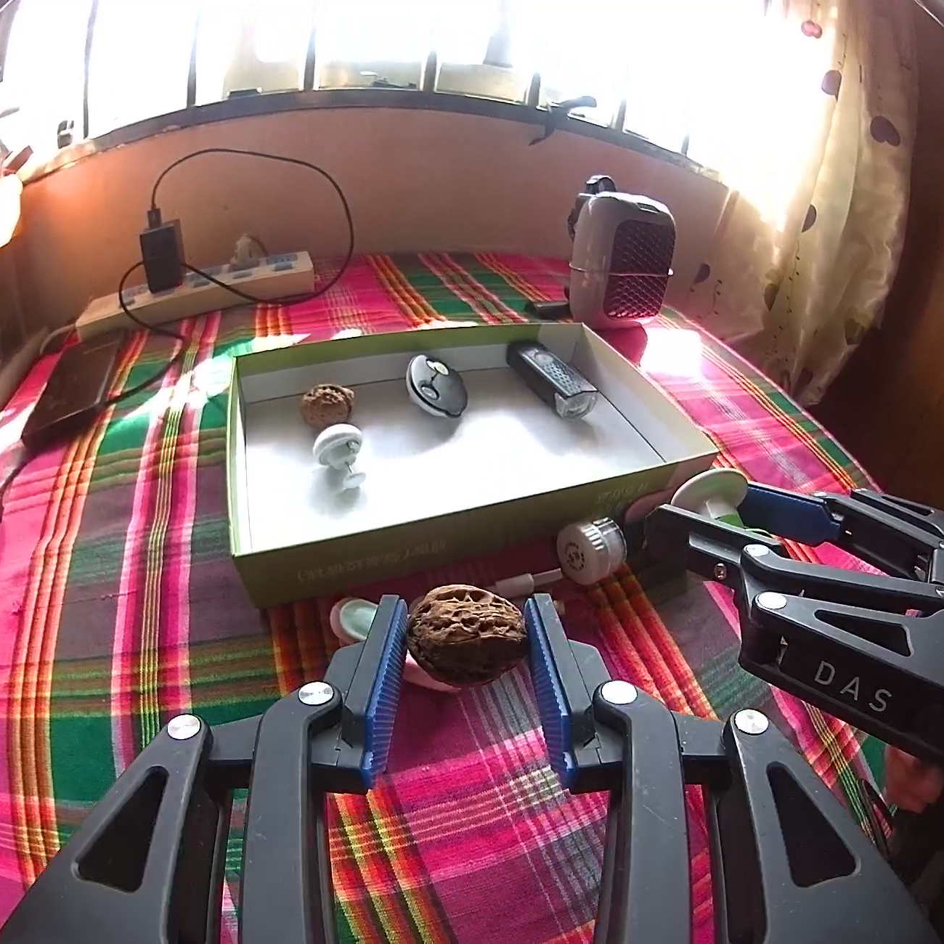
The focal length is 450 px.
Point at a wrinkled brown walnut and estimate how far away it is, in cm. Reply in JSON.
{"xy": [465, 634], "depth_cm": 10.2}
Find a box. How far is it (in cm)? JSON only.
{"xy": [498, 476], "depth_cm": 23.1}
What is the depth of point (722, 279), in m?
0.641
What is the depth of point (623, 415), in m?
0.285
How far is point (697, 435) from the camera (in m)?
0.228
